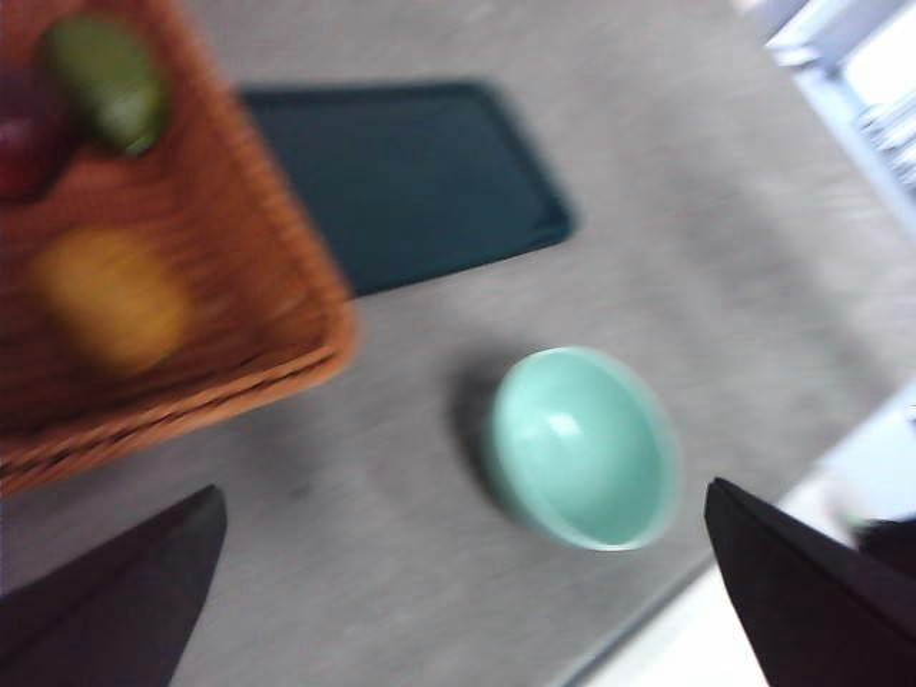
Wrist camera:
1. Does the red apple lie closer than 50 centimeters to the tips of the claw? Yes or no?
Yes.
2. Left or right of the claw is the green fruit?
Left.
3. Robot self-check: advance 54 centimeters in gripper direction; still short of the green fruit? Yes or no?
No.
